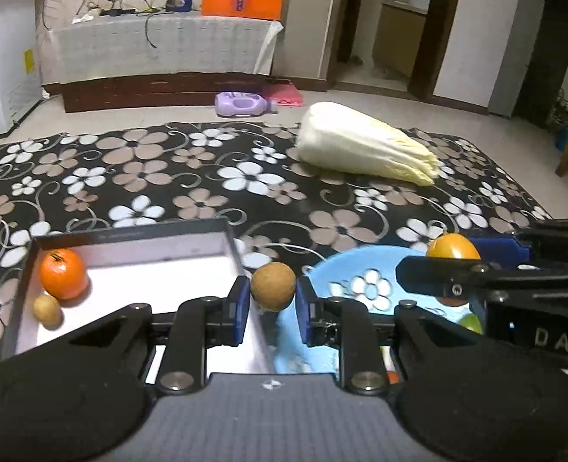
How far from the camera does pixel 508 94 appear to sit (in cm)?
259.7

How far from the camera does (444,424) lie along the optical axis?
46 mm

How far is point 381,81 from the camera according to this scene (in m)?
2.706

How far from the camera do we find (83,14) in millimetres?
1370

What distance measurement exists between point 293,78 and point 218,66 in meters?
0.695

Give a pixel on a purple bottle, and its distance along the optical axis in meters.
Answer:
(244, 104), 1.555 meters

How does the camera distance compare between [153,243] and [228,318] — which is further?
[153,243]

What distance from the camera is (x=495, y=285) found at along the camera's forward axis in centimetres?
9.6

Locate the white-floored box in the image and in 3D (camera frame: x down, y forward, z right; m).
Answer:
[170,284], at (0.045, 0.256, -0.094)

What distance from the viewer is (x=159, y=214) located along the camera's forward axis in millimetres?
321

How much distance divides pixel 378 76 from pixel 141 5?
2262 mm

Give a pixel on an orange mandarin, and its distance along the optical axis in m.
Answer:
(63, 274), 0.206 m

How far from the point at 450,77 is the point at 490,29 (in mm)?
677

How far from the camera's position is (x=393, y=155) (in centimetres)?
40.1

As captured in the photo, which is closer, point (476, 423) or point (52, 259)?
point (476, 423)

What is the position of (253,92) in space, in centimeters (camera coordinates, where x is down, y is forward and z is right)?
(-76.4, 166.3, -16.7)

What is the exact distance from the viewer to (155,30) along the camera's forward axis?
128.5 cm

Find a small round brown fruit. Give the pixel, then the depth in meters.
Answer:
[273,287], 0.151 meters

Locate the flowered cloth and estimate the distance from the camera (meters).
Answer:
(170, 180), 0.367 meters

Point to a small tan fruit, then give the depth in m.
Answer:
(48, 311), 0.192 m

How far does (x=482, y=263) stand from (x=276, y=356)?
133 millimetres

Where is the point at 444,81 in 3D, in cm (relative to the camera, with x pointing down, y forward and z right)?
(-126.6, 233.8, 141.3)

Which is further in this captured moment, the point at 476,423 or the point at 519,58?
the point at 519,58
